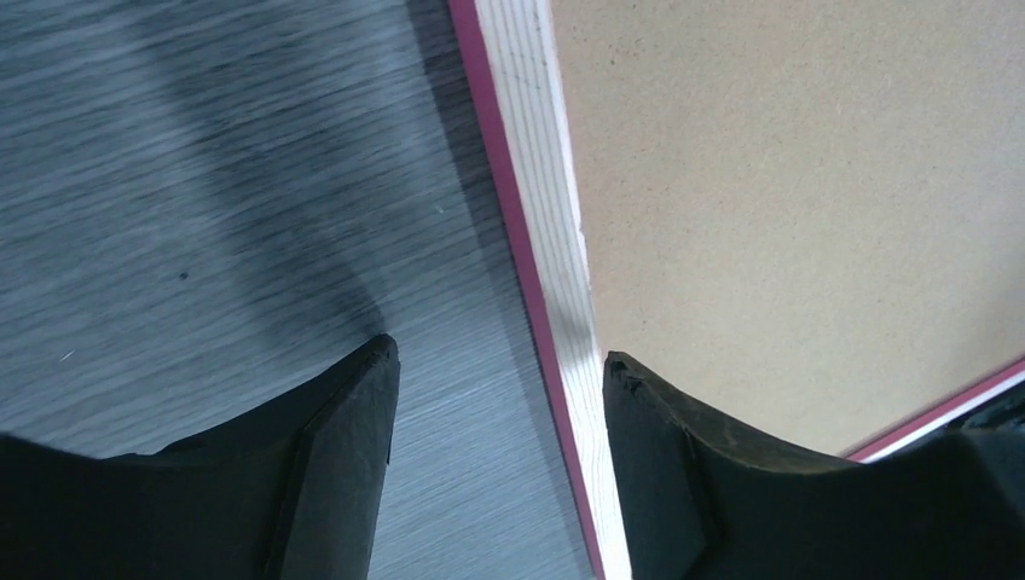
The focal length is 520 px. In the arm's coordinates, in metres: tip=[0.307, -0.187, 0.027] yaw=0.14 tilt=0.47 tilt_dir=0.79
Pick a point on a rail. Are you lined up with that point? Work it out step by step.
Rail: pixel (544, 218)
Spot straight below the gripper: (480, 320)
Gap right in the picture ≈ 0.014 m
Gap up in the picture ≈ 0.038 m
Picture right, in the arm's axes = (cos(yaw), sin(yaw)) = (cos(0.14), sin(0.14)) = (0.990, 0.140)
Picture up, in the arm's axes = (-sin(yaw), cos(yaw)) = (-0.140, 0.990)
Move = gap right × picture right + gap up × picture up = 0.014 × (0.990, 0.140) + 0.038 × (-0.140, 0.990) = (0.009, 0.040) m
Goal = tip + move = (0.307, -0.187) + (0.009, 0.040) = (0.316, -0.147) m
Distance to move = √(0.009² + 0.040²) = 0.041 m
Lined up (within 0.02 m)? 0.041 ≥ 0.02, so no
